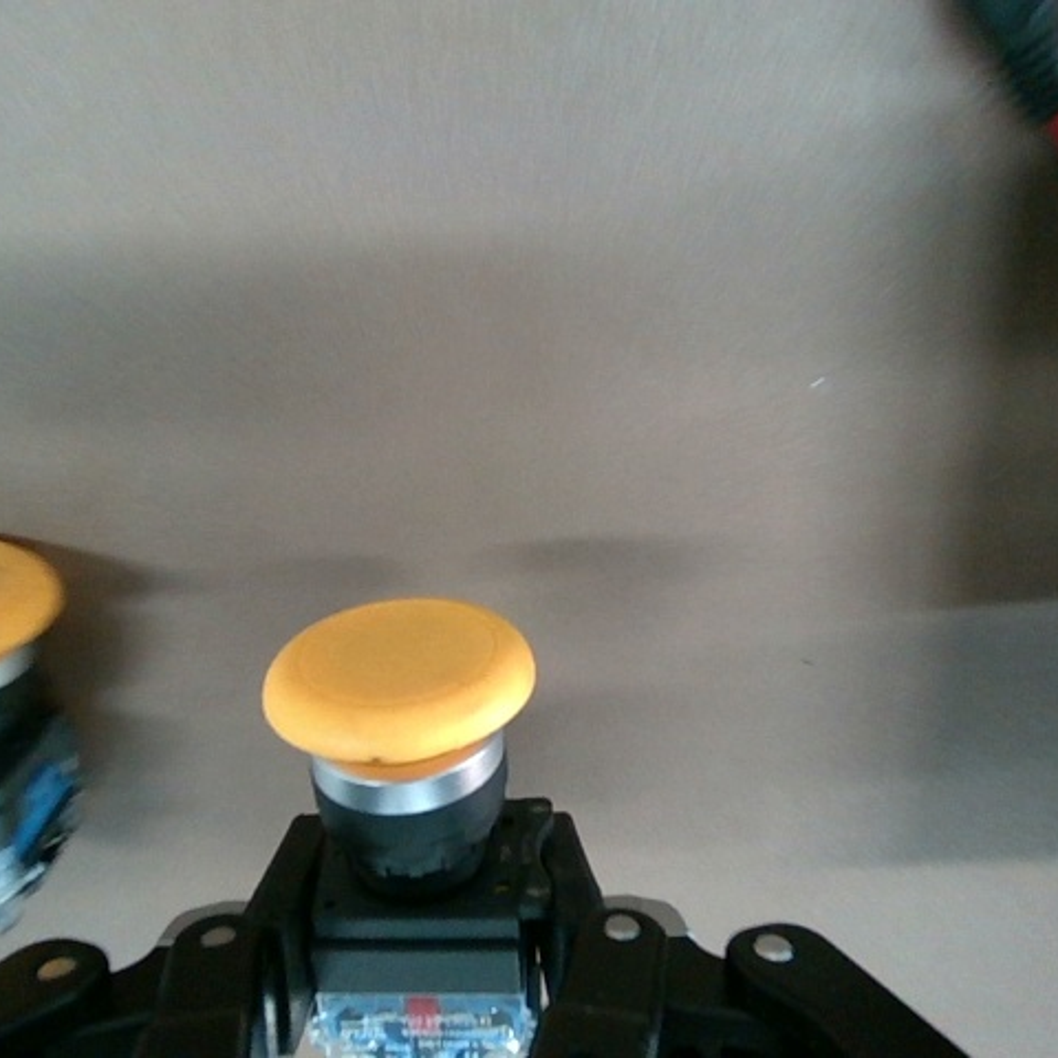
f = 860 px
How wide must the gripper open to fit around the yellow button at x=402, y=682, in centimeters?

3.9 centimeters

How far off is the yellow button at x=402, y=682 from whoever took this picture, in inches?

4.7 inches

